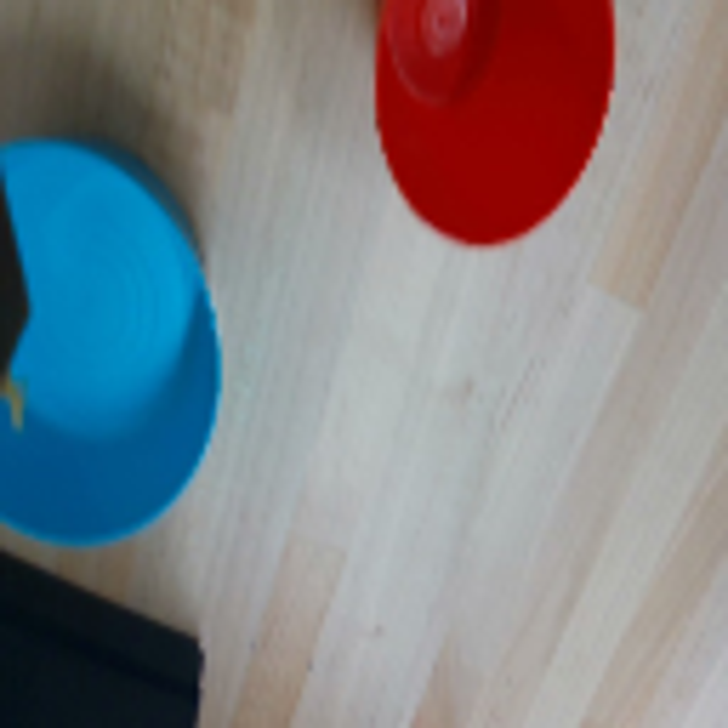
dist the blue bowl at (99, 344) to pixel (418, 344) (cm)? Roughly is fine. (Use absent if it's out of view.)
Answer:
14 cm
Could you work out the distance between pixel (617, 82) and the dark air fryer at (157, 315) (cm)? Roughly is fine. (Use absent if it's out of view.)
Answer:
absent
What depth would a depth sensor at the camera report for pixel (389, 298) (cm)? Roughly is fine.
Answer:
32 cm
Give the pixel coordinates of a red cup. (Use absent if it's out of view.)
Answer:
(497, 116)
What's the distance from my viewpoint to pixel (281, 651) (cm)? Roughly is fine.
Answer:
38 cm
